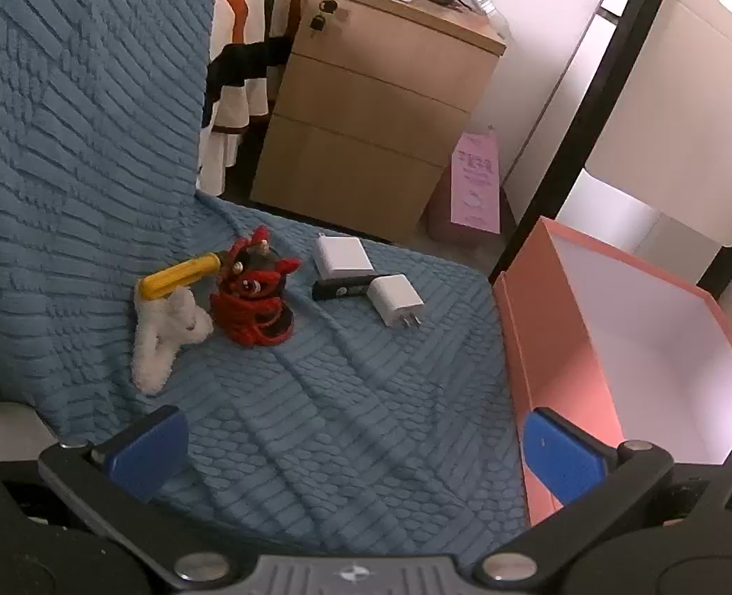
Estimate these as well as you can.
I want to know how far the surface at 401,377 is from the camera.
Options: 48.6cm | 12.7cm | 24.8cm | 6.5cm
48.6cm
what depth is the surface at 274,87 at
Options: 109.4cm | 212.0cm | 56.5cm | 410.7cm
109.4cm
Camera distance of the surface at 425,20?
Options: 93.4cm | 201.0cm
93.4cm
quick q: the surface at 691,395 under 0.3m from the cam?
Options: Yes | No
No
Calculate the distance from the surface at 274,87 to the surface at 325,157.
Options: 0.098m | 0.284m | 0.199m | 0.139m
0.199m
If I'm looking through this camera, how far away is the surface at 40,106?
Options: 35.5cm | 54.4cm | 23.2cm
23.2cm
